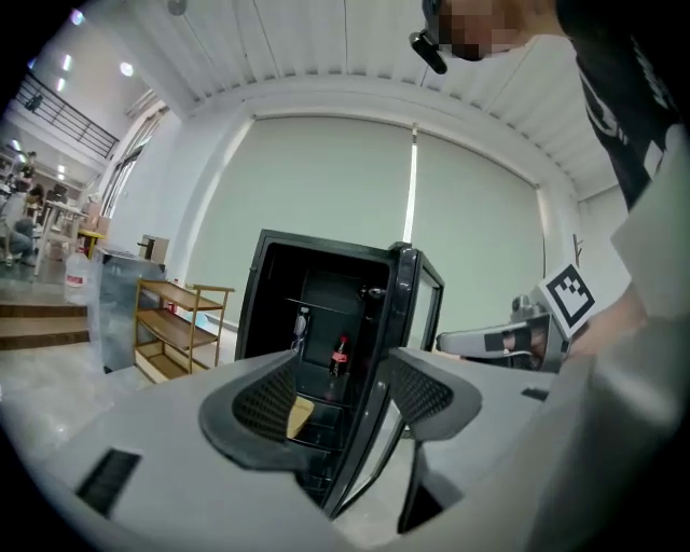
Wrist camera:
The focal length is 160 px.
Question: Farther one, the point near x=339, y=353 or the spot at pixel x=238, y=170? Answer in JSON.
Answer: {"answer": "spot at pixel x=238, y=170"}

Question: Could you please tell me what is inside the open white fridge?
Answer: The open fridge is actually black, and it holds a few items, including a dark bottle with a red label.

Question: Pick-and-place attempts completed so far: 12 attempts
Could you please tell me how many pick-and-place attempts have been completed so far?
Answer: So far, 12 attempts have been completed.

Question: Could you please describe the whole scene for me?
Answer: A gripper with two dark textured fingers points toward an open black fridge holding a few items, including a bottle with a red label. A wooden shelf cart stands to the left of the fridge, and large pale blinds cover the wall behind it. A person in dark clothing is partly visible at the upper right, and more people and furniture are in the background on the left.

Question: How long would a straight line from the point near x=339, y=353 to the spot at pixel x=311, y=165 be in m? Answer in JSON.
Answer: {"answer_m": 1.406}

Question: How far does the camera sit from the spot at pixel x=464, y=192 in m? Answer in JSON.
Answer: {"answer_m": 1.177}

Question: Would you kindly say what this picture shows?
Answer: It shows a wide-angle view from a gripper facing an open black fridge in a bright indoor space, with a shelf cart beside it and a person close by.

